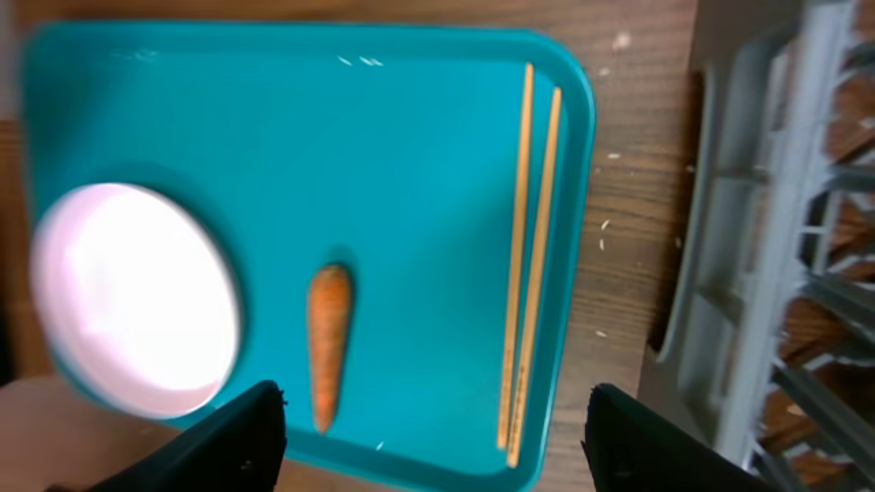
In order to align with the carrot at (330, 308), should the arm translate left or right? left
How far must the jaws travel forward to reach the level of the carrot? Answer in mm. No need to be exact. about 170 millimetres
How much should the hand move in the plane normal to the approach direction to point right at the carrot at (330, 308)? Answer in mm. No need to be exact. left: 68 millimetres, then down: 85 millimetres
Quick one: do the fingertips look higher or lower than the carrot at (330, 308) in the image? lower
